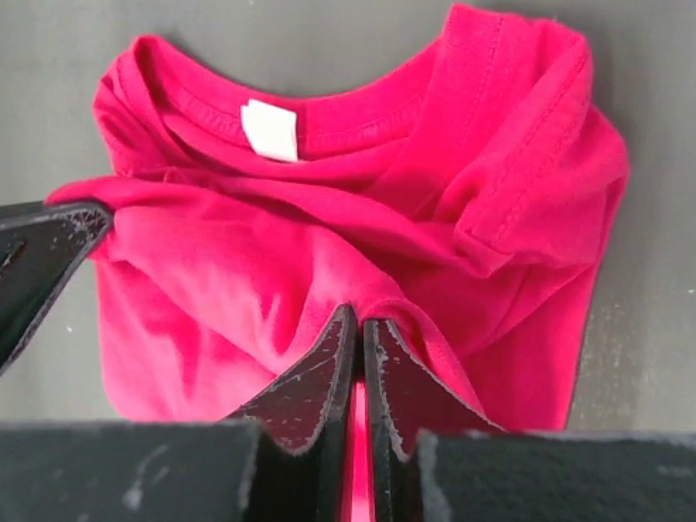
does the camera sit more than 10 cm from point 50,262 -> yes
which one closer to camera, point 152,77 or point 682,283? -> I'd say point 682,283.
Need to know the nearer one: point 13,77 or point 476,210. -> That would be point 476,210.
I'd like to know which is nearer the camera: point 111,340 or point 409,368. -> Point 409,368 is in front.
